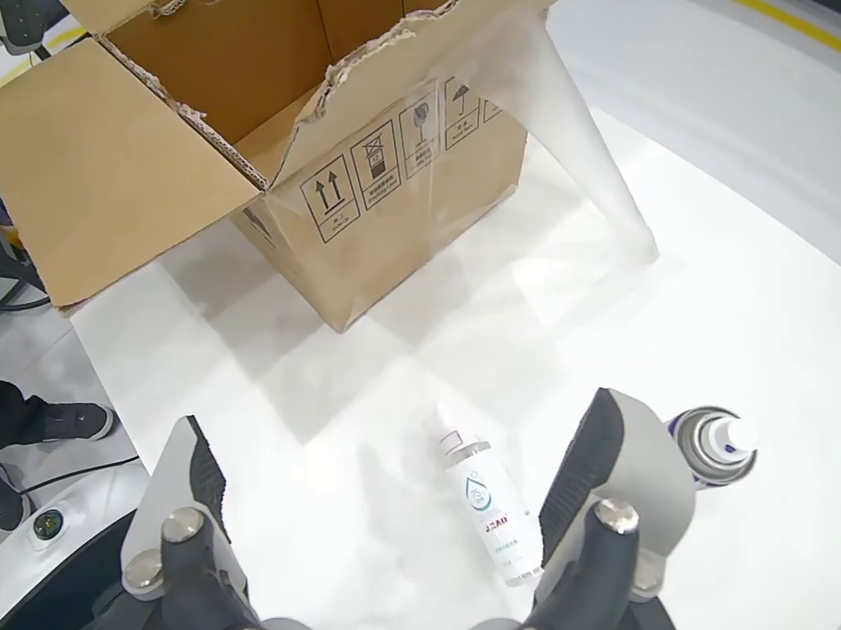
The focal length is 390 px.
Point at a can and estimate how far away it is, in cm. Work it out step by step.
Position in the image: (715, 442)
Endpoints: (698, 408), (736, 481)
Size in the image = √((736 - 698)² + (481 - 408)²) = 82 px
True size ≈ 4.1 cm
Distance = focal length · true size / size in the image = 390 · 4.1 / 82 = 19.5 cm
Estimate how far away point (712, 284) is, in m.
0.327
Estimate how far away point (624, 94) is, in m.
1.143
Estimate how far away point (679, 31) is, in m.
1.235
